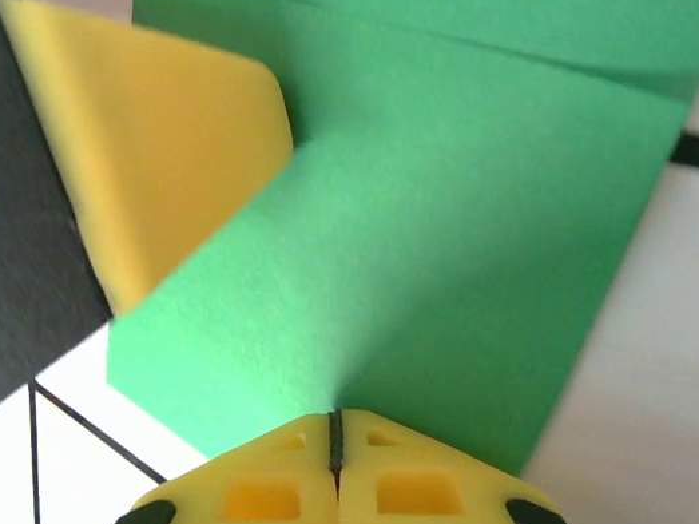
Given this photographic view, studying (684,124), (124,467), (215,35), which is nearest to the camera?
(684,124)

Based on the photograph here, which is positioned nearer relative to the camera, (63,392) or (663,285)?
(663,285)

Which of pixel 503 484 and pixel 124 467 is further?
pixel 124 467

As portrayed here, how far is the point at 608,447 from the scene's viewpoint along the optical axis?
7.3 centimetres

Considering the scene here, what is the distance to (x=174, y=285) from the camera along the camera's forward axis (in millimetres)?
109

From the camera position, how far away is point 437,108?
7.3cm

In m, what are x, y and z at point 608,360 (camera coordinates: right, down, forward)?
(0.034, 0.013, 0.070)

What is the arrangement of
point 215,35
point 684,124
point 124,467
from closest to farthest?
point 684,124 → point 215,35 → point 124,467

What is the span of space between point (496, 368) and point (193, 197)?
0.049m

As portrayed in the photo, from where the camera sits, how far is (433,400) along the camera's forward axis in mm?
85

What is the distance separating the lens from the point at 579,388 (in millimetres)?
73

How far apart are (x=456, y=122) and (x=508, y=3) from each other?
0.016 metres

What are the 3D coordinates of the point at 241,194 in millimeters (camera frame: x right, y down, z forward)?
(-15, -9, 73)

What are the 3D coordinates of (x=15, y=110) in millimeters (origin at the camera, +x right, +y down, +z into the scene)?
(-33, -15, 50)

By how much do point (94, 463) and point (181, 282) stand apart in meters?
0.072

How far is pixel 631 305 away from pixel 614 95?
2.6cm

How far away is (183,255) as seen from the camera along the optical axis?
6.4cm

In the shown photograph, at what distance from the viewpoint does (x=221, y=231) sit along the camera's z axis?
0.099 m

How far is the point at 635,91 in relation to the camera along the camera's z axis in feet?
0.202

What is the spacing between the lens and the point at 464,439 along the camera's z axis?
8.4 centimetres

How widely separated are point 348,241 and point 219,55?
3.4 centimetres

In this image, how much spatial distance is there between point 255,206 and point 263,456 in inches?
1.66

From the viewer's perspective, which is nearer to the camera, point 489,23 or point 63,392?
point 489,23
